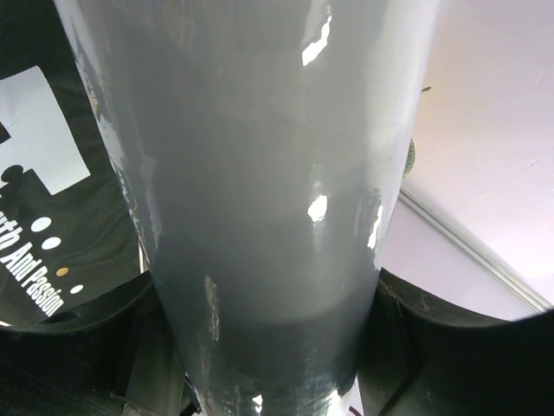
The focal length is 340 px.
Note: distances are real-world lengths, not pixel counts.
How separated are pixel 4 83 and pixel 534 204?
0.887 metres

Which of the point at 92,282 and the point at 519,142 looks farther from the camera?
the point at 519,142

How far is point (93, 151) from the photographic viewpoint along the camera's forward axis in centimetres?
20.1

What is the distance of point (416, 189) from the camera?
0.977 metres

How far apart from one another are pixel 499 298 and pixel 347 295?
106.4 cm

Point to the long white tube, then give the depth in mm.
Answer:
(260, 173), 59 mm

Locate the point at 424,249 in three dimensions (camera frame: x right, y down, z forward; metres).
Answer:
(0.425, 0.114, 0.982)

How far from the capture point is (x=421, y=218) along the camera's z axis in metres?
1.006

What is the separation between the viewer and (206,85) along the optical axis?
5.1 centimetres

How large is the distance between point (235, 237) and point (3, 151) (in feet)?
0.506

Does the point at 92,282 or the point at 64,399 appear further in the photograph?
the point at 92,282

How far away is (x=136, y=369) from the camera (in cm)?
7.6

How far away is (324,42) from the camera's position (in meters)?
0.050

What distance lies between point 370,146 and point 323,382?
2.68 inches

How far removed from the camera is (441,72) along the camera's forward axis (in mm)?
665

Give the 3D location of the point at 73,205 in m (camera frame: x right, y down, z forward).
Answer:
(-0.133, -0.003, 0.219)

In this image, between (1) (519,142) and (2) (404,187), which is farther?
(2) (404,187)

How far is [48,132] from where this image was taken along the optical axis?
0.168m
